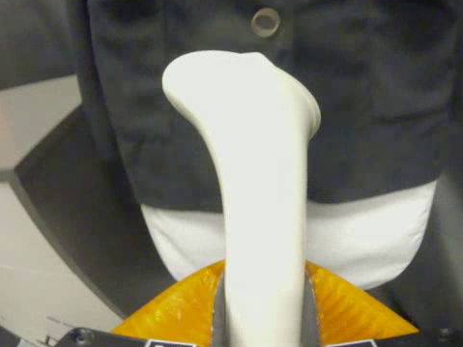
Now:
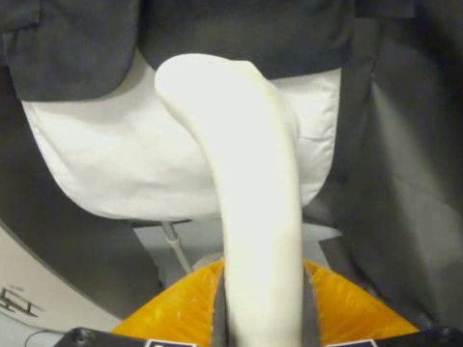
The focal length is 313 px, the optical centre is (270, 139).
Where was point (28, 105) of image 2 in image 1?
[150, 210]
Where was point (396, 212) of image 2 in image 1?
[442, 260]
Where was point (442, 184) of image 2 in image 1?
out of view
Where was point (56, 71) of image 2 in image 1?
[191, 186]
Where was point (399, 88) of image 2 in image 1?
[450, 153]
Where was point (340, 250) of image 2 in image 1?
[384, 295]
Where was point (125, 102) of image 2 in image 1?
hidden
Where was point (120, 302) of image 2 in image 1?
out of view
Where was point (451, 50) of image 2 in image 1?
out of view
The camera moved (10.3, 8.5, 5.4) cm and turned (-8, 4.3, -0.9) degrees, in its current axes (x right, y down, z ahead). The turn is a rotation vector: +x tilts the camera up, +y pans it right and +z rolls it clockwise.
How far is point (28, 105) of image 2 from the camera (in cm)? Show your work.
Match in image 1: (150, 210)
Lens distortion: too large to triangulate
Estimated depth: about 26.4 cm
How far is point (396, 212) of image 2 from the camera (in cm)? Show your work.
Match in image 1: (442, 260)
Lens distortion: too large to triangulate
Estimated depth: about 85.9 cm
